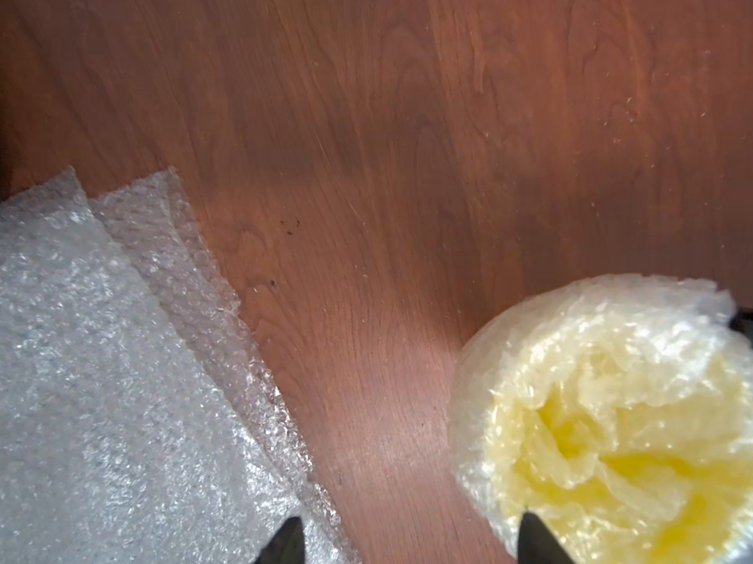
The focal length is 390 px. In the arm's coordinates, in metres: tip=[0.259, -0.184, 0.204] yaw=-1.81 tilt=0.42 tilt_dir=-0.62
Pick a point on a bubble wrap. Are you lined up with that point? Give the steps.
Bubble wrap: at (475, 379)
Spot straight below the gripper: (374, 356)
Offset right in the image ≈ 0.028 m
Offset up in the image ≈ 0.021 m, after correcting for the viewing angle (in raw pixels, the point is below the landing spot)
Image right, in the arm's axes = (cos(yaw), sin(yaw)) = (cos(-1.81), sin(-1.81)) = (-0.237, -0.972)
Image up, in the arm's axes = (-sin(yaw), cos(yaw)) = (0.972, -0.237)
Move = offset right · image right + offset up · image up = 0.028 · (-0.237, -0.972) + 0.021 · (0.972, -0.237) = (0.014, -0.032) m
Target = tip + move = (0.259, -0.184) + (0.014, -0.032) = (0.273, -0.216) m
Distance to move = √(0.014² + (-0.032)²) = 0.035 m
Lined up (within 0.02 m)? 0.035 ≥ 0.02, so no
